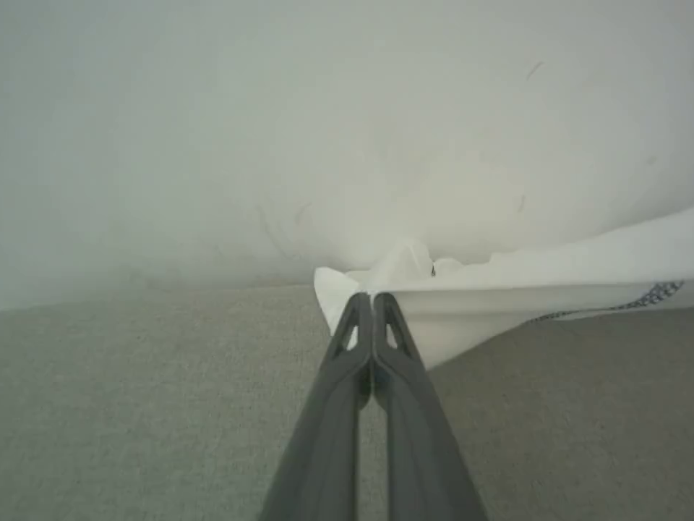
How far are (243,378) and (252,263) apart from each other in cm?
22.1

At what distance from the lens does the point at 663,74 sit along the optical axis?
0.258 metres

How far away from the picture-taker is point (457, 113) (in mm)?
297

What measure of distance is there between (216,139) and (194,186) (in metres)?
0.060

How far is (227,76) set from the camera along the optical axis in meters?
0.289

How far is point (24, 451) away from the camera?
0.200m

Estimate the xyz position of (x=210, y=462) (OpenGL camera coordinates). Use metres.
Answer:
(-0.068, -0.101, -0.187)

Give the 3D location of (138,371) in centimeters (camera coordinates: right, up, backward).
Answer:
(-13.0, -7.0, -23.6)

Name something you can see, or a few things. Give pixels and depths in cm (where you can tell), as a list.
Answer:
- garment (610,268)
- pale wall (356,108): 30.0 cm

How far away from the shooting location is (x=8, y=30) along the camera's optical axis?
273 millimetres

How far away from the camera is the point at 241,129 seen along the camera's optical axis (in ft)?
1.049

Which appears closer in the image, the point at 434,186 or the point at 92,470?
the point at 92,470

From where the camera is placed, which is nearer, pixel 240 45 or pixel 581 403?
pixel 581 403

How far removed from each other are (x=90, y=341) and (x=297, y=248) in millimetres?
206

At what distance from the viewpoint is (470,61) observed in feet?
0.875

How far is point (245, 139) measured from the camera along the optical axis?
12.81 inches

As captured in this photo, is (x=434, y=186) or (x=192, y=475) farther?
(x=434, y=186)

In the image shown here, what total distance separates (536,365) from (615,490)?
0.246 ft
